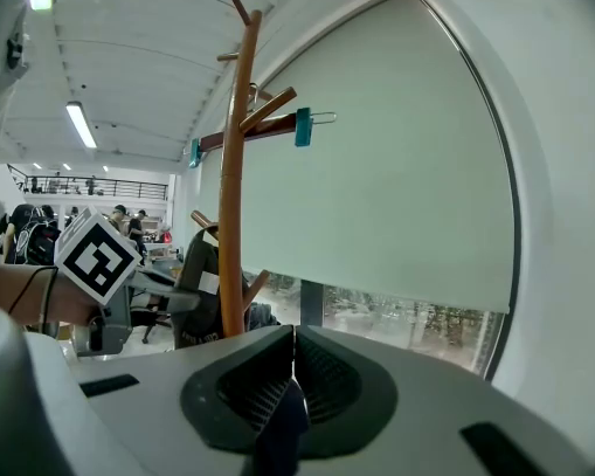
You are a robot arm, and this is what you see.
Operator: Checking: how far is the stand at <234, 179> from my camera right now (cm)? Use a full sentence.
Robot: The distance between the lens and the stand at <234, 179> is 24.4 cm.
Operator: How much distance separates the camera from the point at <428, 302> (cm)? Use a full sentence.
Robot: The point at <428, 302> sits 51.5 cm from the camera.
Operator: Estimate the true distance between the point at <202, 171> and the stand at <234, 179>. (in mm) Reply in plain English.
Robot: Straight-line distance, the point at <202, 171> to the stand at <234, 179>: 3066 mm.
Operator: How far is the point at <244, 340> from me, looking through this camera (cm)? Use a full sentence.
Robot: The point at <244, 340> is at a depth of 8.4 cm.
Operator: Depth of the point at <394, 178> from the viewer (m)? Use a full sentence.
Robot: The point at <394, 178> sits 0.615 m from the camera.
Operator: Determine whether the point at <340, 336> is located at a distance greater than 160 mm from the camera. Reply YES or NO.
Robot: NO
